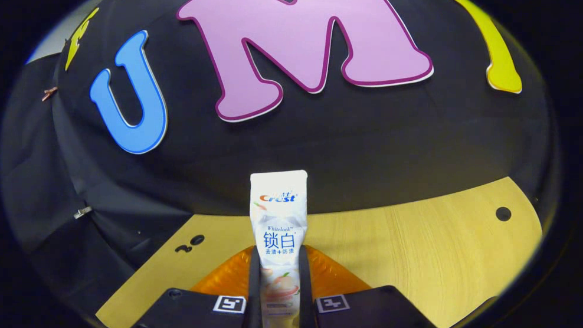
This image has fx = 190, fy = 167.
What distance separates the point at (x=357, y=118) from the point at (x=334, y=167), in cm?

12.1

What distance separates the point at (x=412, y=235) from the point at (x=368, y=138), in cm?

26.4

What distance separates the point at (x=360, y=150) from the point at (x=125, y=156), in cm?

64.9

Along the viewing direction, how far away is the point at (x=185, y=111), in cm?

31.7

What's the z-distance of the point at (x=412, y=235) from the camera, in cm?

32.6

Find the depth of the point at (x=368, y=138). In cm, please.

31.5

